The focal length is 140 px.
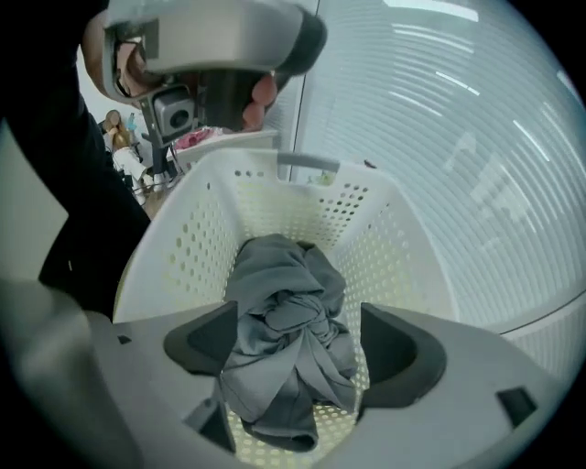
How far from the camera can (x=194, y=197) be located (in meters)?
0.13

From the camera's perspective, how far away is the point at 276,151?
0.504 feet

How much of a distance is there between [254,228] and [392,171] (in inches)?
16.10

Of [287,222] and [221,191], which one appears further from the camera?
[287,222]

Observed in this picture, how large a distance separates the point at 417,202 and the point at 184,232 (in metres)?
0.50

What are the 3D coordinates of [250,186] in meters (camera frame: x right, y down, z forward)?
(-0.065, -0.068, 0.187)

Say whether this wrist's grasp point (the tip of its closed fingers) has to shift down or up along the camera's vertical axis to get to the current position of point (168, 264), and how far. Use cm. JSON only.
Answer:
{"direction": "up", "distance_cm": 2.5}

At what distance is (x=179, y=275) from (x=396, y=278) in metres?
0.26

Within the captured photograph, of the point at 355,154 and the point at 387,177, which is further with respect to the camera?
the point at 355,154

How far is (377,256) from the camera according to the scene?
200 millimetres

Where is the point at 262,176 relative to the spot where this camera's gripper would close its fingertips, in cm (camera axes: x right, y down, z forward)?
(-3.8, -13.1, 6.9)

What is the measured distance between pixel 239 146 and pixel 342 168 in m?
0.73

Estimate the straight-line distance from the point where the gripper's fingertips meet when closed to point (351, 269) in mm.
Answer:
203

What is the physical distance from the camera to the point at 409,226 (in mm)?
143

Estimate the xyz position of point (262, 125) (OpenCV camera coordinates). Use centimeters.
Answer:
(-19.4, -63.0, 67.6)

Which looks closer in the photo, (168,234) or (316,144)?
(168,234)

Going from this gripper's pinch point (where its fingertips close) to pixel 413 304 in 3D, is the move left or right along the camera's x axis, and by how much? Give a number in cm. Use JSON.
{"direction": "right", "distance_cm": 14.2}

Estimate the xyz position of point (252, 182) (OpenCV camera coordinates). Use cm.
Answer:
(-6.1, -7.2, 18.3)

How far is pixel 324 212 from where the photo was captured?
22.7 cm

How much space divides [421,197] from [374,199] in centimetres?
24.3

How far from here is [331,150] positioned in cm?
48.6

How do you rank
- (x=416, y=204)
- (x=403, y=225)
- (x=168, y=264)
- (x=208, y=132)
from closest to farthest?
(x=168, y=264) < (x=403, y=225) < (x=416, y=204) < (x=208, y=132)

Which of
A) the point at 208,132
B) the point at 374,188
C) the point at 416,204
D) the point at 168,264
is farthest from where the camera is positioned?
the point at 208,132

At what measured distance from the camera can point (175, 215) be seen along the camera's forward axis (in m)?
0.10

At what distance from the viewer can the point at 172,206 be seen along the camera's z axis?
100 millimetres

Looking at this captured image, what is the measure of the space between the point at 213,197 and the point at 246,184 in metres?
0.05

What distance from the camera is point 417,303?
0.379 feet
